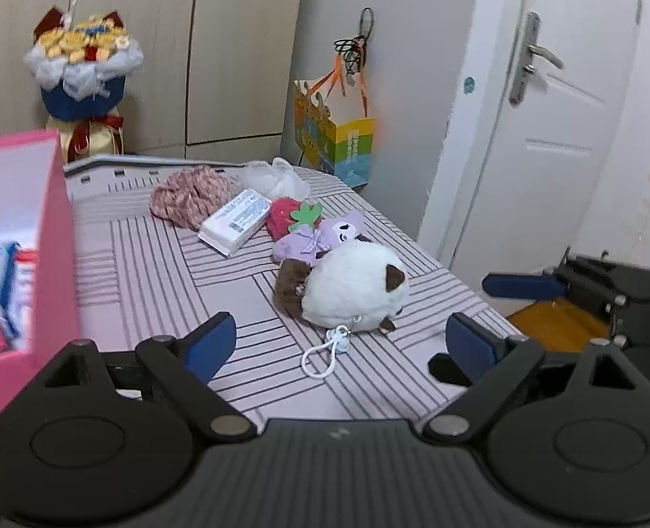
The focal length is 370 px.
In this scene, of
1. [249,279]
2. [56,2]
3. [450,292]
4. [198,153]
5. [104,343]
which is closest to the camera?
[104,343]

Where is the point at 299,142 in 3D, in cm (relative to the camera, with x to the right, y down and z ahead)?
(-7.3, -33.8, 100.3)

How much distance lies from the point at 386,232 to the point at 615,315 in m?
0.323

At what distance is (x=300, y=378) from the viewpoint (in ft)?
0.860

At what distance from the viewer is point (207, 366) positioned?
0.116m

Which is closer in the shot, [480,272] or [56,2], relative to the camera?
[56,2]

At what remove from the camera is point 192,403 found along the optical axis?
68 mm

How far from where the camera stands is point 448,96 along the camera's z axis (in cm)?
65.6

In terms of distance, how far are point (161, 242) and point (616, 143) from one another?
5.099 ft

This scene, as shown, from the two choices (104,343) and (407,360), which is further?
(407,360)

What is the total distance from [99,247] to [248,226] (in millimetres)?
162

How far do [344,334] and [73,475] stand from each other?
0.813ft

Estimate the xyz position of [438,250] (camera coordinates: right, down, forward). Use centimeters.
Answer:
(27.6, -3.1, 88.3)

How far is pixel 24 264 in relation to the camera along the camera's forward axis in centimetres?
26.4

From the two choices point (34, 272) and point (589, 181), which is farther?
point (589, 181)

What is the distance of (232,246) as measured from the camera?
14.26 inches

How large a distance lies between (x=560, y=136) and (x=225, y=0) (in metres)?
1.046

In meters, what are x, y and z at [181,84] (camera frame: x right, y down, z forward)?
(-0.413, -0.500, 0.916)

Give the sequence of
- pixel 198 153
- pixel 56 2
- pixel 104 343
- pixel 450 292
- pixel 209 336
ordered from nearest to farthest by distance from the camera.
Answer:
pixel 209 336, pixel 104 343, pixel 450 292, pixel 56 2, pixel 198 153

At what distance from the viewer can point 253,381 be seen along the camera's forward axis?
10.00 inches

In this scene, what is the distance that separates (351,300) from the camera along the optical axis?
10.70 inches

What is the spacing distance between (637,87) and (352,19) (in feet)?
3.690

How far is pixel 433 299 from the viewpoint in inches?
14.31
